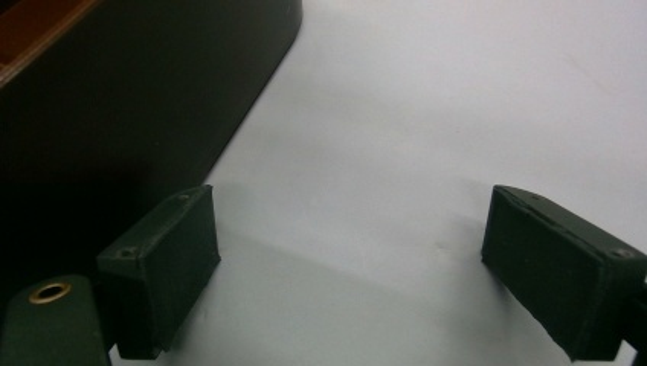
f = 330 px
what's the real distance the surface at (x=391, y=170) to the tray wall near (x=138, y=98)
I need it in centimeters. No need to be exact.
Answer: Roughly 10 centimetres in a straight line.
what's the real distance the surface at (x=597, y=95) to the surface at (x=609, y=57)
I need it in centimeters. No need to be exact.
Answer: Roughly 3 centimetres in a straight line.
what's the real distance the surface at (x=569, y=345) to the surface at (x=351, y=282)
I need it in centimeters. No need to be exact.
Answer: Roughly 7 centimetres in a straight line.
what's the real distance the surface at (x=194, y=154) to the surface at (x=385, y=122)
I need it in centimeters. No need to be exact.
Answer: Roughly 9 centimetres in a straight line.
